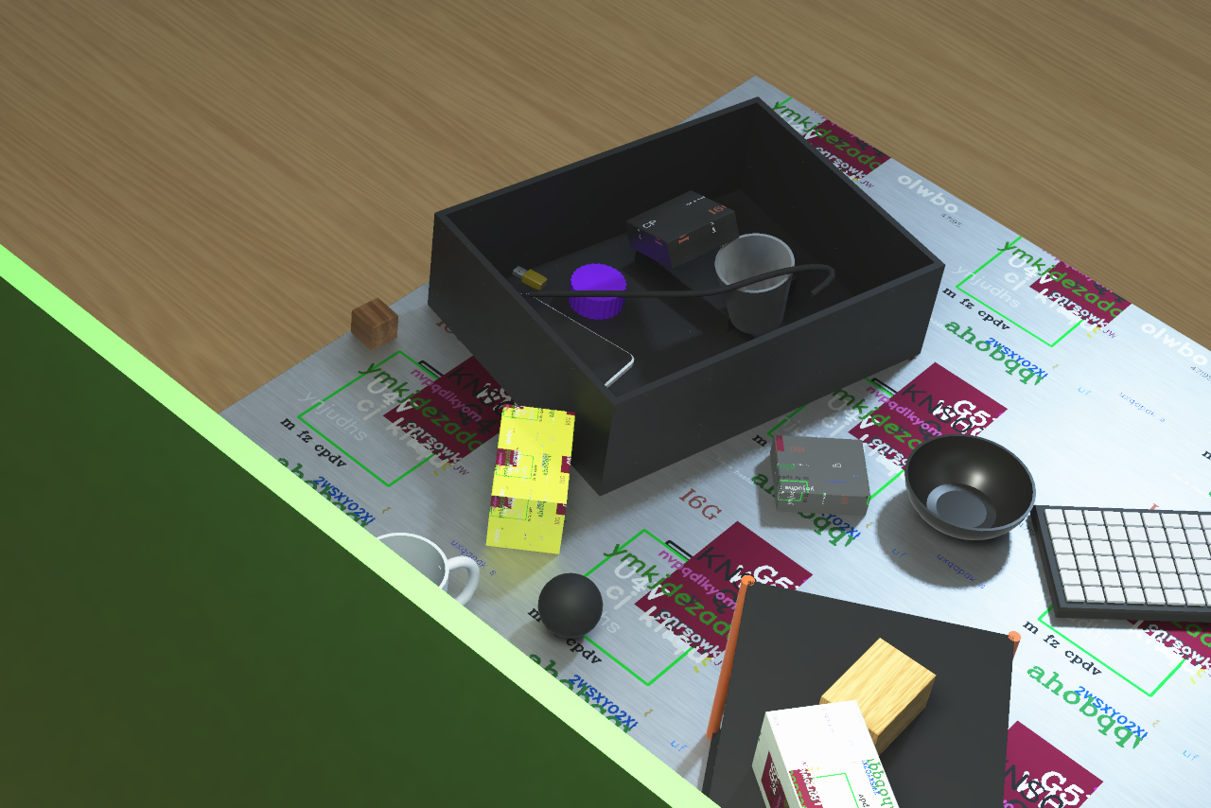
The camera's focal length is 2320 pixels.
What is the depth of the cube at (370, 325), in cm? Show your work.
Physical span ≈ 4.7 cm
Edges: (353, 334), (395, 313)
Apparent span = √((395 - 353)² + (334 - 313)²) = 47 px
Distance = focal length · physical span / apparent span = 2320 · 4.7 / 47 = 232.0 cm
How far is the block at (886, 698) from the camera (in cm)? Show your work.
Physical span ≈ 5.9 cm
Edges: (851, 666), (911, 720)
Apparent span = √((911 - 851)² + (720 - 666)²) = 81 px
Distance = focal length · physical span / apparent span = 2320 · 5.9 / 81 = 169.0 cm
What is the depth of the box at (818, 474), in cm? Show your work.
Physical span ≈ 9.0 cm
Edges: (772, 472), (866, 477)
Apparent span = √((866 - 772)² + (477 - 472)²) = 94 px
Distance = focal length · physical span / apparent span = 2320 · 9.0 / 94 = 222.1 cm
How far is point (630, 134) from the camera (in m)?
4.029
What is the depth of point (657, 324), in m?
2.331
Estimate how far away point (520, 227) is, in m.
2.316
